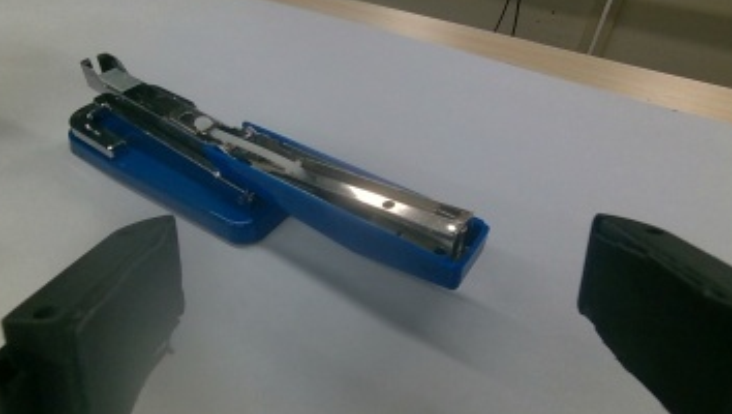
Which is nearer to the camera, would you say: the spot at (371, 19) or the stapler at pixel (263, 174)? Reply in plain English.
It looks like the stapler at pixel (263, 174) is nearer.
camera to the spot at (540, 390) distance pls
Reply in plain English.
144 millimeters, roughly.
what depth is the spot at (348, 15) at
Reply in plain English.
Roughly 432 millimeters.
